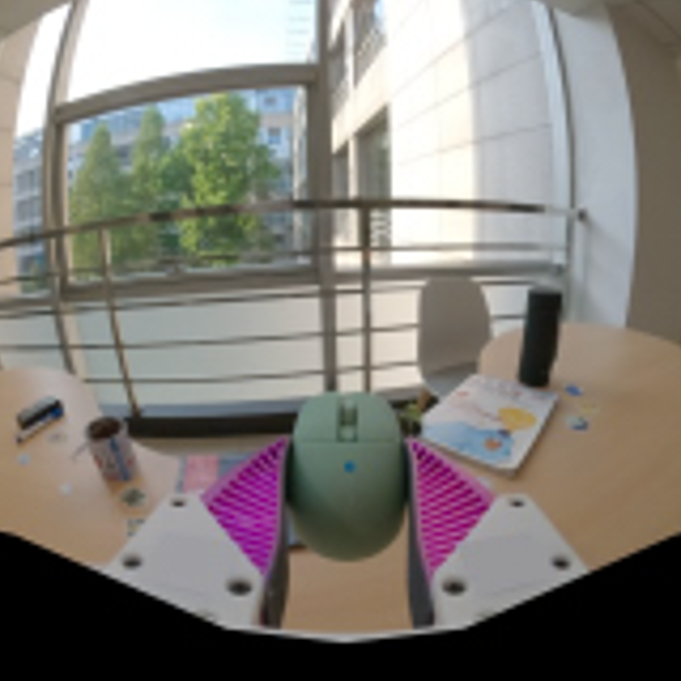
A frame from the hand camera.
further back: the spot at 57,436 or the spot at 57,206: the spot at 57,206
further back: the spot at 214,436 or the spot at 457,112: the spot at 457,112
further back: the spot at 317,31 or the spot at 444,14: the spot at 444,14
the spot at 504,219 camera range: 6.3 feet
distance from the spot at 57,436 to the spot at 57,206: 5.3 feet
